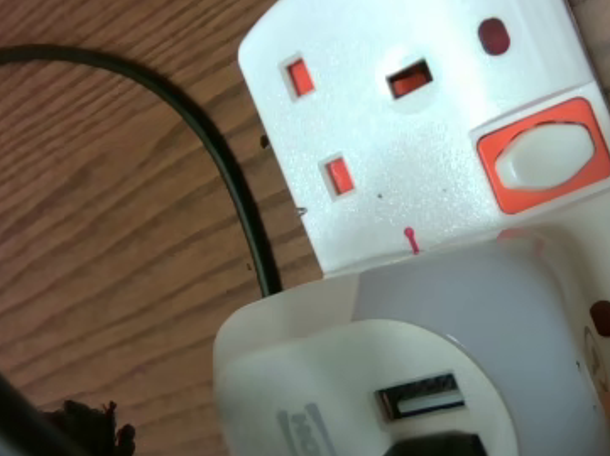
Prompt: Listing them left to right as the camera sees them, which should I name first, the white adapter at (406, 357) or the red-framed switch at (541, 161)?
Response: the white adapter

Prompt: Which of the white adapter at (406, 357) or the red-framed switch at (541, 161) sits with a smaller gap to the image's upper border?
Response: the red-framed switch

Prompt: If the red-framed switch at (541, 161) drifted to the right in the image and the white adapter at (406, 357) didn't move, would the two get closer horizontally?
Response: no

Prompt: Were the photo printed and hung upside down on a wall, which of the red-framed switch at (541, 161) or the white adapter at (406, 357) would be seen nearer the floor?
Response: the red-framed switch

